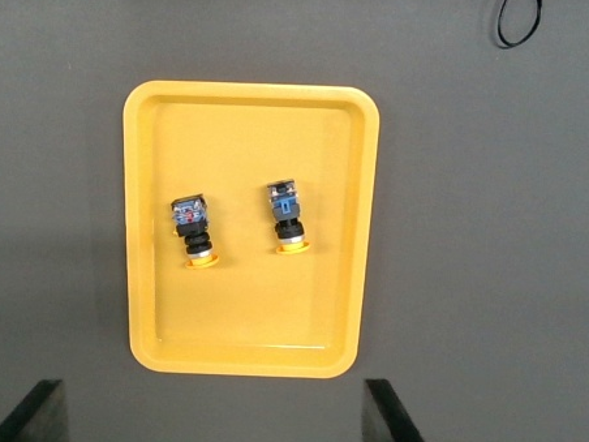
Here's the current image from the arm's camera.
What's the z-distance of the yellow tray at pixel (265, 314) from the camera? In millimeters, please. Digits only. 606
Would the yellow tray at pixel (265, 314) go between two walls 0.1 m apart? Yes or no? no
